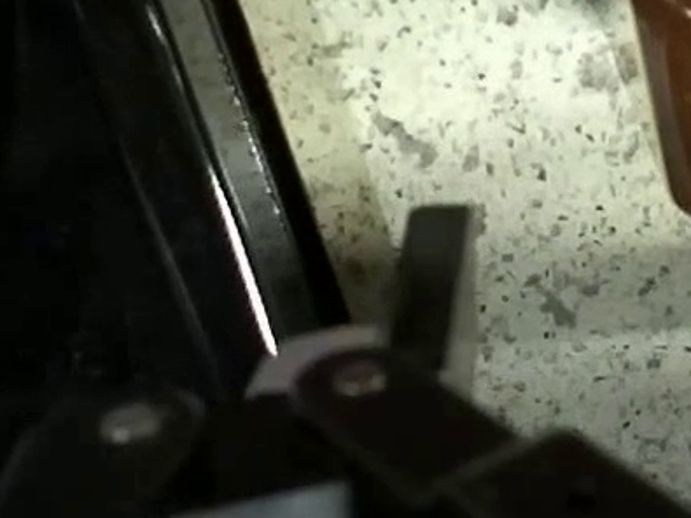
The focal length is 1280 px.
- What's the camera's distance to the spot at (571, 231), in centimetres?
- roughly 37.2 centimetres
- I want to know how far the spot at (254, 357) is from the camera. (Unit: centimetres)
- roughly 33.0 centimetres
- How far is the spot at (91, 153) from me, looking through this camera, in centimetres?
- roughly 30.9 centimetres
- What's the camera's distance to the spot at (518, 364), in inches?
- roughly 15.4 inches
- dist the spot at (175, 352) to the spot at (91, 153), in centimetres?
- roughly 5.5 centimetres
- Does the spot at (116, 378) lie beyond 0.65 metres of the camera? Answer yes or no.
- no
